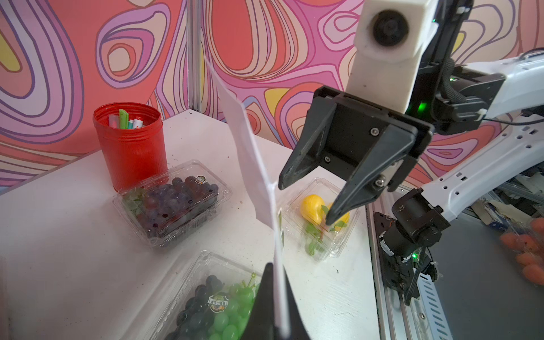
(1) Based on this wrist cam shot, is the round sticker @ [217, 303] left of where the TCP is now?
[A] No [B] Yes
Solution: B
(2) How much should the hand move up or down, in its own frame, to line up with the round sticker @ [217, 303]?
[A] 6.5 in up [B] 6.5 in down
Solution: B
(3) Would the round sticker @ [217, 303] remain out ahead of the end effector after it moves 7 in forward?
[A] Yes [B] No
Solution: B
